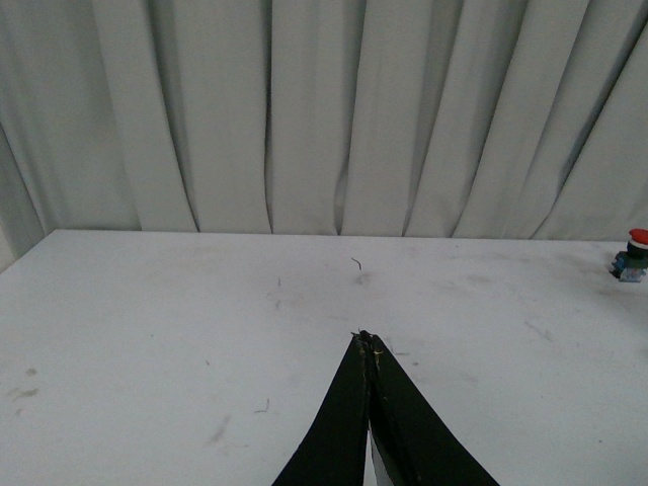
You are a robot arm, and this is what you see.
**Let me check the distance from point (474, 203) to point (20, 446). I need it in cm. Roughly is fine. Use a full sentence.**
The straight-line distance between point (474, 203) and point (20, 446) is 64cm.

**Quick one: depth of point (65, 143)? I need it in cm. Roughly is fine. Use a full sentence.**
In this image, the depth of point (65, 143) is roughly 59cm.

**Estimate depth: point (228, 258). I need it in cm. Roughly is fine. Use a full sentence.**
Along the camera's viewing axis, point (228, 258) is 63cm out.

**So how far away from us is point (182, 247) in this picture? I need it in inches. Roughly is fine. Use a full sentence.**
Looking through the camera, point (182, 247) is about 26in away.

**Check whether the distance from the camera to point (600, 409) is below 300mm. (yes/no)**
No.

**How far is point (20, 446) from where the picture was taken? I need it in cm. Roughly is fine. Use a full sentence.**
Point (20, 446) appears at a camera distance of 36cm.

